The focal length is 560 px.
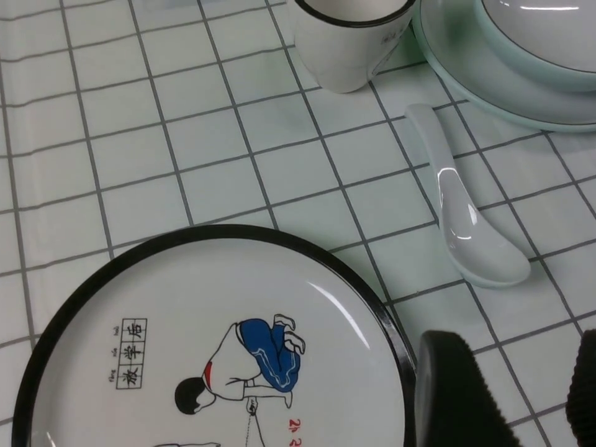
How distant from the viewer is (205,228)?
0.312 meters

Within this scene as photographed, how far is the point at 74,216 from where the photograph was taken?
13.25 inches

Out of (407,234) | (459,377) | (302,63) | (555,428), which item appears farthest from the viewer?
(302,63)

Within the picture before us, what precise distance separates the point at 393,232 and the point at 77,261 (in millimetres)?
186

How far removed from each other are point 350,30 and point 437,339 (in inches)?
9.36

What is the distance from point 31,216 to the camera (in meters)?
0.336

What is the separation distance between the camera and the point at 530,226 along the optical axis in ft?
1.127

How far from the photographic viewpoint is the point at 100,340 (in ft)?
0.965

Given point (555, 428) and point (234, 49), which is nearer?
point (555, 428)

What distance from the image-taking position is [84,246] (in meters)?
0.328

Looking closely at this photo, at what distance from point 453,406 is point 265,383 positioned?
0.688ft

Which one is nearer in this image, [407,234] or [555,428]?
[555,428]

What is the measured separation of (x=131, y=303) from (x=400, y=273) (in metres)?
0.152

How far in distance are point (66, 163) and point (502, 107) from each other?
0.926 feet

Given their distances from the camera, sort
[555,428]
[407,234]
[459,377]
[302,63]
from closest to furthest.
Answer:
[459,377] < [555,428] < [407,234] < [302,63]

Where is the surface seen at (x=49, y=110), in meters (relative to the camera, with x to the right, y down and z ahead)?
(-0.163, -0.074, 0.373)

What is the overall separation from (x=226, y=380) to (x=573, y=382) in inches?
8.15

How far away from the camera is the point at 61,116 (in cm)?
37.0

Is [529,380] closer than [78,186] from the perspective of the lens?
Yes

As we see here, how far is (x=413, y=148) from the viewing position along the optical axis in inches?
14.51

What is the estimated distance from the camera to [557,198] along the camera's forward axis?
0.353 meters

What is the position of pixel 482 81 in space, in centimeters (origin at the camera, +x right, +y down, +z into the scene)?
(12.8, -9.8, 38.8)

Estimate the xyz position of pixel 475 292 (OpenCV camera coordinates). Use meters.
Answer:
(0.103, 0.040, 0.323)
